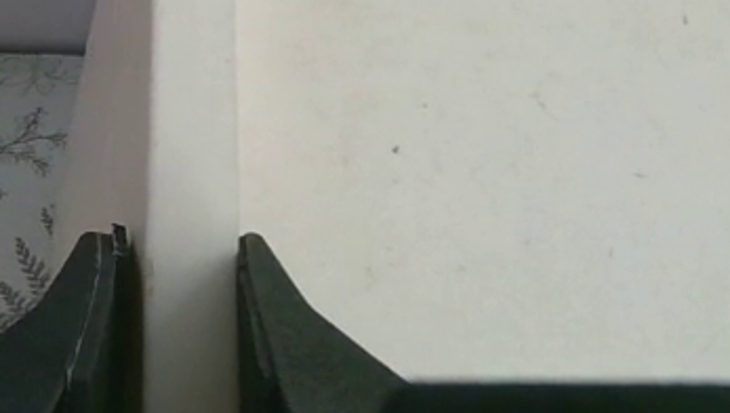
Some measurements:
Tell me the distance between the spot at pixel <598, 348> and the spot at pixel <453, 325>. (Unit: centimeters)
The distance from the spot at pixel <598, 348> to the spot at pixel <453, 325> is 3.3 cm.
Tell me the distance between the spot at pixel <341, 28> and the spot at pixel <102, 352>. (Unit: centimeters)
The distance from the spot at pixel <341, 28> to the spot at pixel <102, 352> is 11.6 cm.
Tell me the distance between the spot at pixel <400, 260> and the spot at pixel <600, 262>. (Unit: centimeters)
The distance from the spot at pixel <400, 260> to the spot at pixel <600, 262> is 4.6 cm.
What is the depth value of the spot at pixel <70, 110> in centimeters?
From where the picture was taken, the spot at pixel <70, 110> is about 41.6 cm away.
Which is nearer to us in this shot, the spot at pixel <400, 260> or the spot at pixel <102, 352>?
The nearer to the camera, of the spot at pixel <400, 260> and the spot at pixel <102, 352>, is the spot at pixel <102, 352>.
